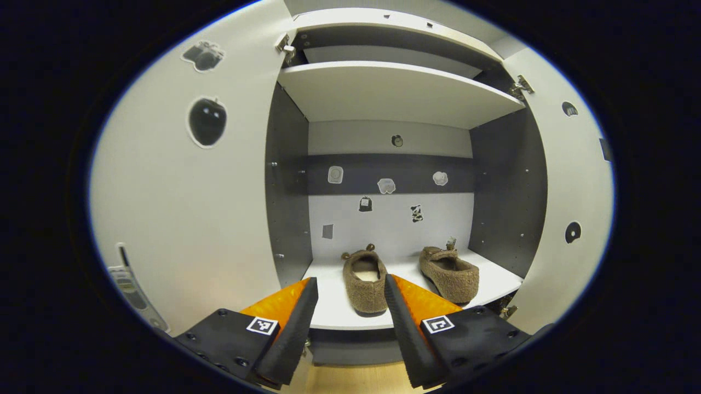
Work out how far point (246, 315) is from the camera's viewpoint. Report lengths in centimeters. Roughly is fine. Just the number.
7
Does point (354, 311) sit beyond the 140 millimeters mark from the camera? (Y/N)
Y
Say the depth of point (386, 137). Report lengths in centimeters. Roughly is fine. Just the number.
45
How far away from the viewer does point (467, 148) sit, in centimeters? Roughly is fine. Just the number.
44
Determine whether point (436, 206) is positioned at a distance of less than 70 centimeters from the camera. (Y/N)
Y
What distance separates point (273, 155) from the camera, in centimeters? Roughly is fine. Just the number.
24
